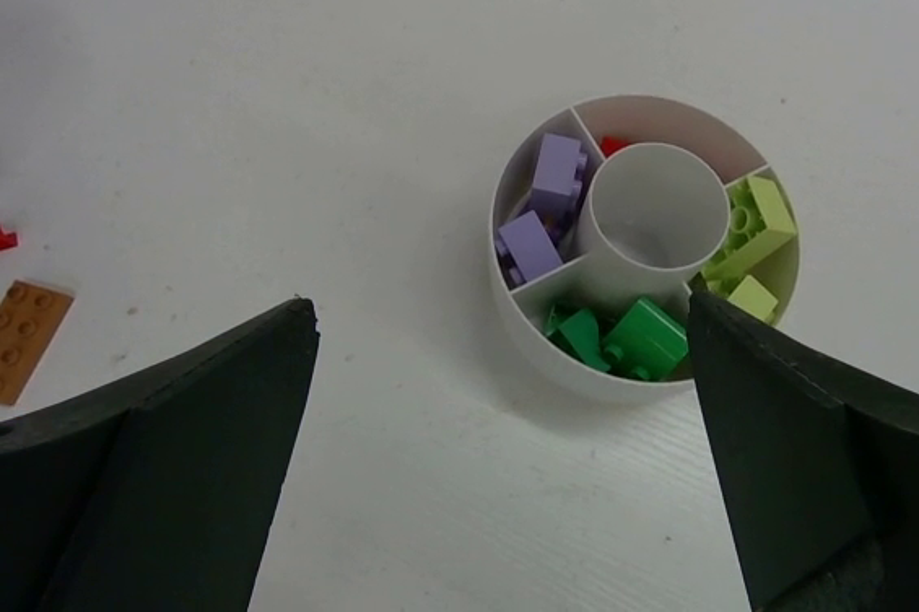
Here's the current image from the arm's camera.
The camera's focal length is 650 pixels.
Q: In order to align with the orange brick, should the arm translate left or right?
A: left
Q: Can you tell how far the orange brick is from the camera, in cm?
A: 35.5
